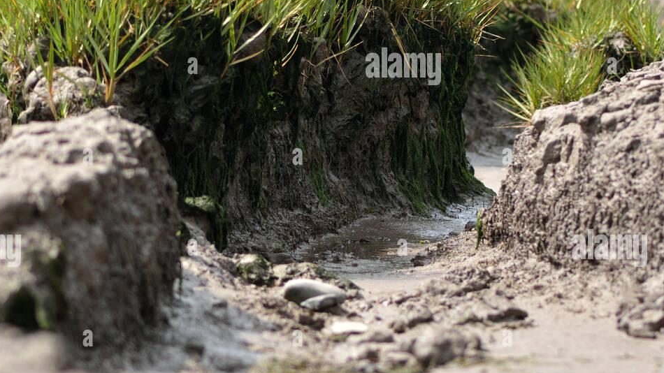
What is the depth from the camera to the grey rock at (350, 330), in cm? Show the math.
Opposite edges: (328, 329), (368, 329)
True span parallel to the image plane ≈ 18.0 cm
Apparent span = 368 - 328 = 40 px
Focal length ≈ 850 px
Depth = focal length · true span / apparent span = 850 · 18.0 / 40 = 382.5 cm
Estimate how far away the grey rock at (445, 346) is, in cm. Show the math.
Opposite edges: (414, 357), (475, 334)
True span parallel to the image plane ≈ 25.9 cm
Apparent span = √((475 - 414)² + (357 - 334)²) = 65 px
Depth = focal length · true span / apparent span = 850 · 25.9 / 65 = 338.7 cm
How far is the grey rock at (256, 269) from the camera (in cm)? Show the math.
Opposite edges: (235, 269), (271, 269)
True span parallel to the image plane ≈ 19.0 cm
Apparent span = 271 - 235 = 36 px
Depth = focal length · true span / apparent span = 850 · 19.0 / 36 = 448.6 cm
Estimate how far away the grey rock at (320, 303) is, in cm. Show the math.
Opposite edges: (299, 304), (345, 300)
True span parallel to the image plane ≈ 22.1 cm
Apparent span = √((345 - 299)² + (304 - 300)²) = 46 px
Depth = focal length · true span / apparent span = 850 · 22.1 / 46 = 408.4 cm
